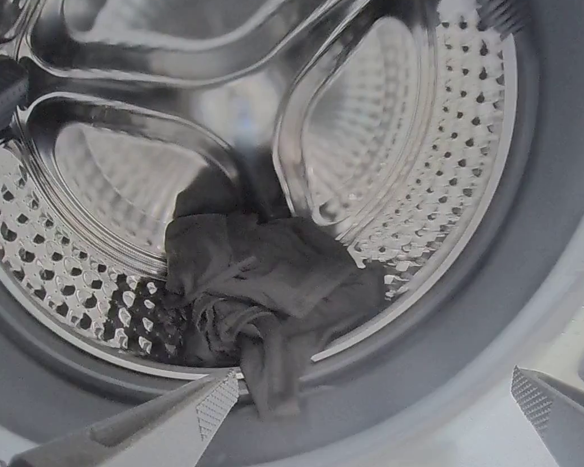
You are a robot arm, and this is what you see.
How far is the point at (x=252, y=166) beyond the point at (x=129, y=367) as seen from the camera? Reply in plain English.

by 16.5 cm

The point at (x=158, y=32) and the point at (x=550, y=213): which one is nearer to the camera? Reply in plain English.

The point at (x=550, y=213) is nearer.

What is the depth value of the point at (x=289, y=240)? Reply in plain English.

Close to 32.5 cm.

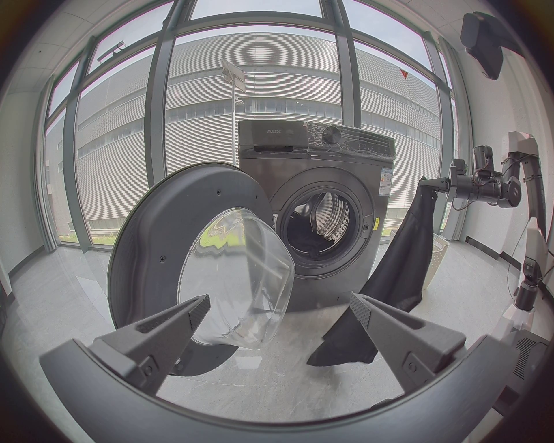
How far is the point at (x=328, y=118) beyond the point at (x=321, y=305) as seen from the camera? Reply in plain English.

by 28.4 cm

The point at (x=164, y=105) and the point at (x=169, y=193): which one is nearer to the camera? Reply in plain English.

The point at (x=169, y=193) is nearer.

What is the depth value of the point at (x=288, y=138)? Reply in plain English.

Close to 42.0 cm.

